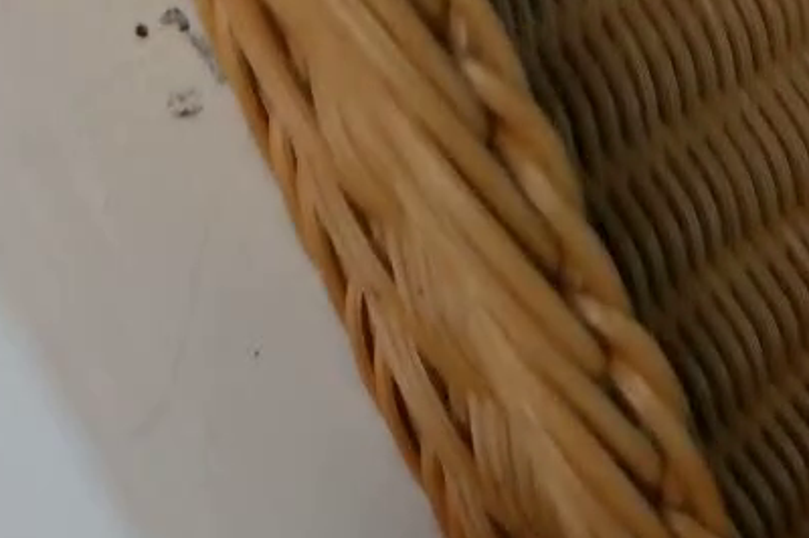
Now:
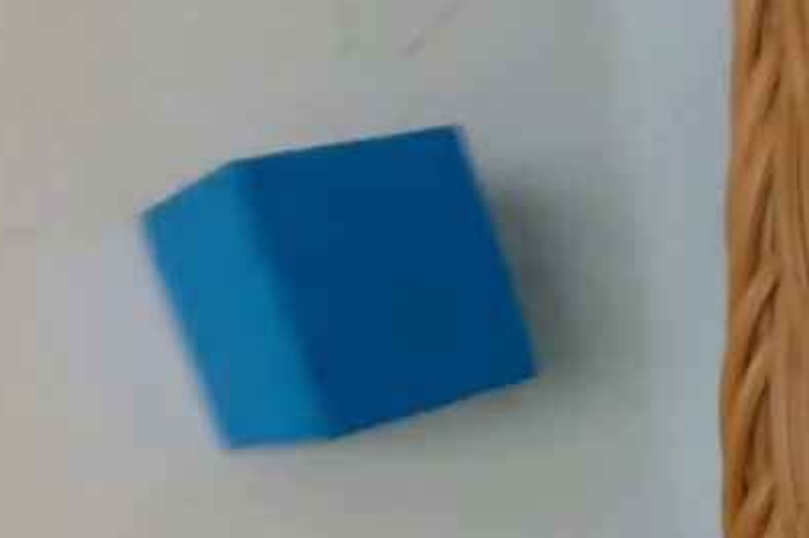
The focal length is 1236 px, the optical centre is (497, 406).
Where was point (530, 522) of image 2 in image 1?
out of view
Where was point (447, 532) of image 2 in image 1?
out of view
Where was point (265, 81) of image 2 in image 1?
out of view
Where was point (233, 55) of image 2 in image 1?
out of view
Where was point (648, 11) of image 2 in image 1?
out of view
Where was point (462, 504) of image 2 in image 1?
out of view
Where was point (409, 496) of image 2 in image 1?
out of view
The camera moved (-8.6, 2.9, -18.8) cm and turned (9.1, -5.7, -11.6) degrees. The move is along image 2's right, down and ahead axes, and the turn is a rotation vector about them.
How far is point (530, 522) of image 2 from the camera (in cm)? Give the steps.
In image 1: out of view, so can't triangulate
Depth ≈ 30.9 cm
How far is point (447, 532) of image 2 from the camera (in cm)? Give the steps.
In image 1: out of view, so can't triangulate
Depth ≈ 29.4 cm
